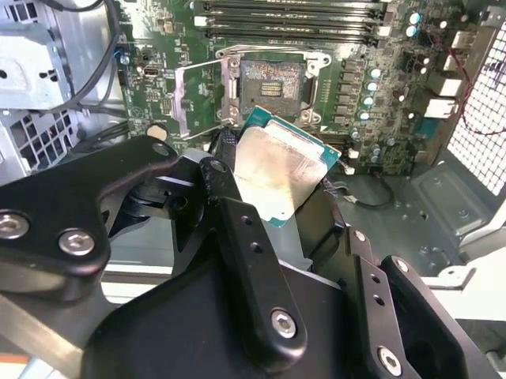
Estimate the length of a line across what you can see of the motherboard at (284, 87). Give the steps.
Actual size ≈ 30.3 cm
Edges: (122, 87), (462, 87)
Apparent size = 462 - 122 = 340 px
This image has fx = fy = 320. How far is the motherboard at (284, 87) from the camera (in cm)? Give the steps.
Distance from the camera = focal length * actual size / apparent size = 320 * 30.3 / 340 = 28.5 cm
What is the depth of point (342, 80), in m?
0.284
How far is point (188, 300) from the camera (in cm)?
6.5
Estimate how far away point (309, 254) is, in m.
0.130
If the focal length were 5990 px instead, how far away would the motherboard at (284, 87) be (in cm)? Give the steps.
Distance from the camera = focal length * actual size / apparent size = 5990 * 30.3 / 340 = 533.8 cm
